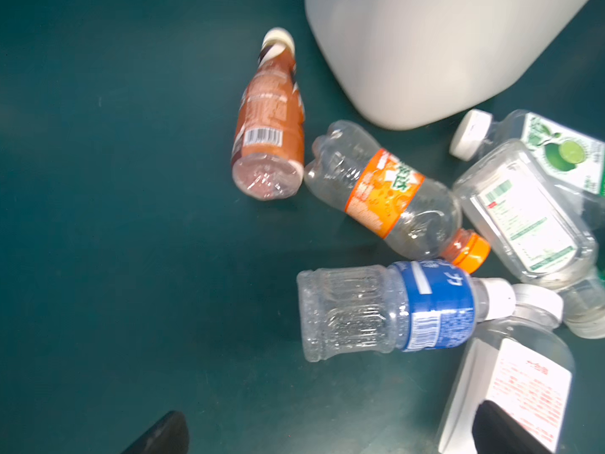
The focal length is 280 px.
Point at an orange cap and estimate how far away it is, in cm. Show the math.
Pixel: (467, 251)
Edge pixels: (452, 240), (483, 261)
Apparent size = sqrt((483 - 452)^2 + (261 - 240)^2) = 37 px
Real size: about 2.7 cm
Depth = focal length * real size / apparent size = 280 * 2.7 / 37 = 20.4 cm
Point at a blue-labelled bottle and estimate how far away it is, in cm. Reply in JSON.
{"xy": [408, 306], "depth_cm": 18.1}
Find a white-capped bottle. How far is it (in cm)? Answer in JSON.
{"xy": [543, 241], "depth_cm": 20.8}
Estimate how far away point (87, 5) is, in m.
0.298
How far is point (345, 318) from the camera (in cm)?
18.1
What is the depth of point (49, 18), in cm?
29.0
